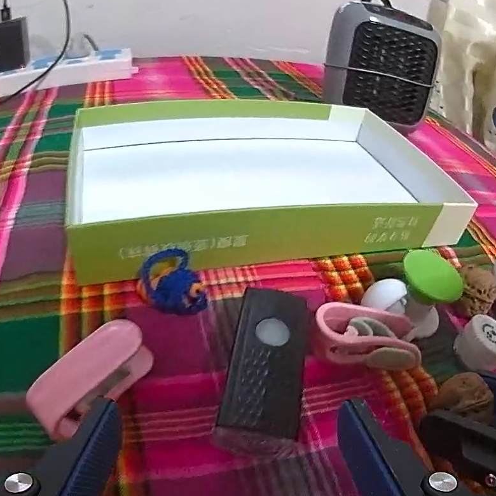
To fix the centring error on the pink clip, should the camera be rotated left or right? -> left
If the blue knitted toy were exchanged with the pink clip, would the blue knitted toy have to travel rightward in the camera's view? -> no
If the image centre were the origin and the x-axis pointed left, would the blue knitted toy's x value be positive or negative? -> positive
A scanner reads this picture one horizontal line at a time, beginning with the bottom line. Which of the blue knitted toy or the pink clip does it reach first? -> the pink clip
